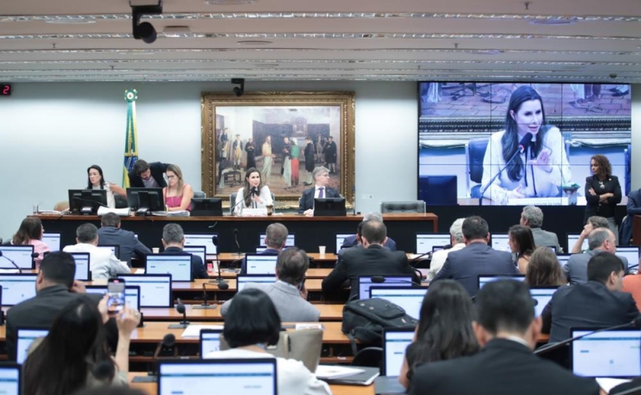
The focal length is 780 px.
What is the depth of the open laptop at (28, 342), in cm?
412.1
